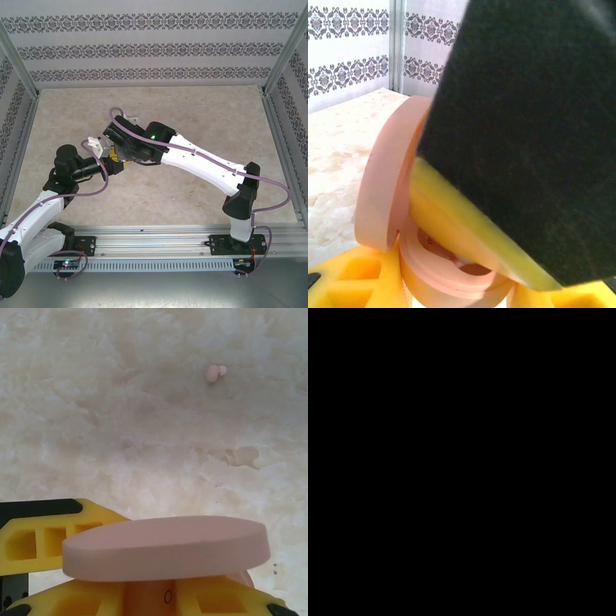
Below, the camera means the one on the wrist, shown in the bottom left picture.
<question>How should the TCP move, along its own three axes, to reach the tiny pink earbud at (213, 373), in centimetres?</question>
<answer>right: 8 centimeters / up: 4 centimeters / forward: 29 centimeters</answer>
